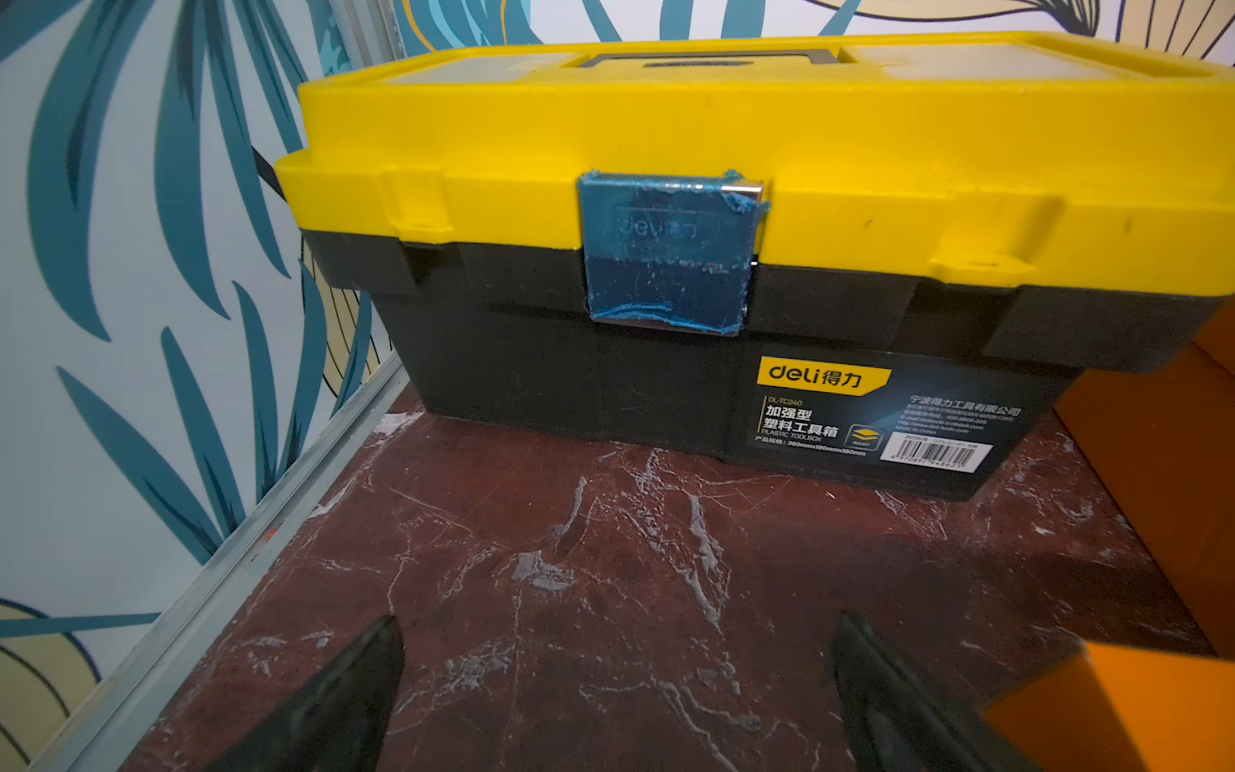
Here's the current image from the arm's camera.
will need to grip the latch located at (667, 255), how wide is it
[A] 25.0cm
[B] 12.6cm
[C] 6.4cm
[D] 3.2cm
C
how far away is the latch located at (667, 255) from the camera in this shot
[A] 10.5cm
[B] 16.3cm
B
